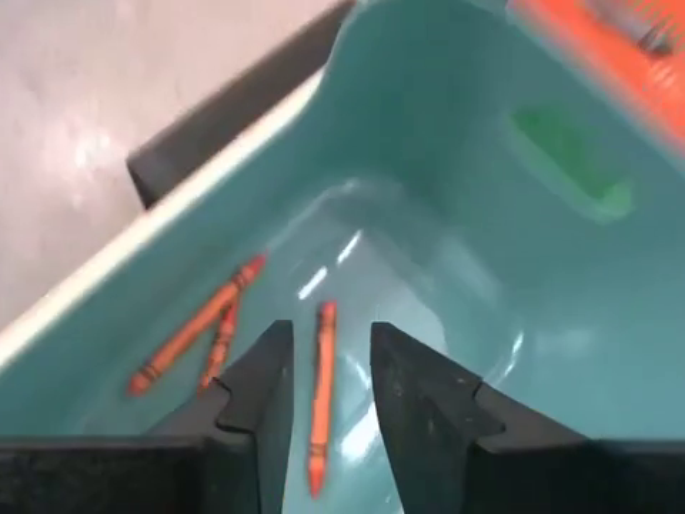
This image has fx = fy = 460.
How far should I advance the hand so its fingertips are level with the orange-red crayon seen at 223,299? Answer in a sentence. I'd say 113 millimetres.
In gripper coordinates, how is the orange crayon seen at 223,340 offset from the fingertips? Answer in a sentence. The fingertips will meet the orange crayon seen at 223,340 after a gripper-frame move of 44 millimetres to the left, 59 millimetres down and 103 millimetres forward.
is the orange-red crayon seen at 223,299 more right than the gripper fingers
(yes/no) no
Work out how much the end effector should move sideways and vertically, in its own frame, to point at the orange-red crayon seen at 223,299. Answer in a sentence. In gripper coordinates, pointing the fingers straight at the orange-red crayon seen at 223,299 calls for a shift of 45 millimetres to the left and 41 millimetres down.
